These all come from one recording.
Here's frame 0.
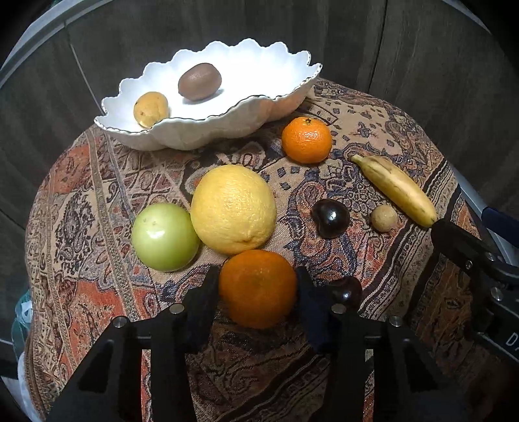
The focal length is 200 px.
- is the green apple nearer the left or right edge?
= left
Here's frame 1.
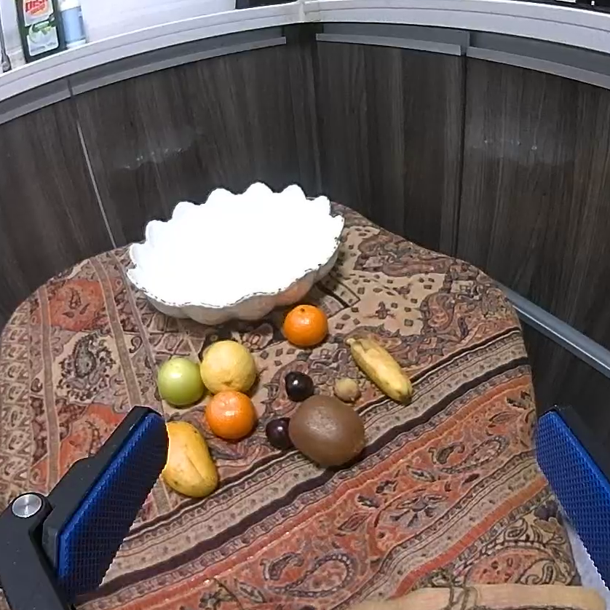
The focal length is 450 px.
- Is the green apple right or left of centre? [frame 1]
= left
